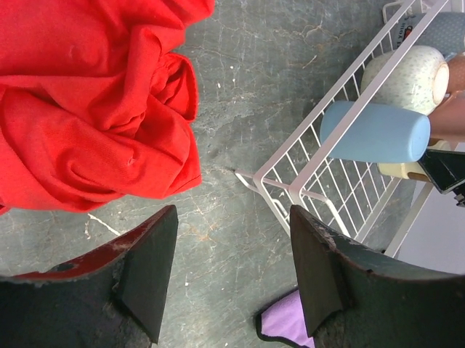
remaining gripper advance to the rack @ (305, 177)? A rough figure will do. 9 centimetres forward.
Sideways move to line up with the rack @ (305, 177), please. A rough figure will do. Estimate: 7 centimetres right.
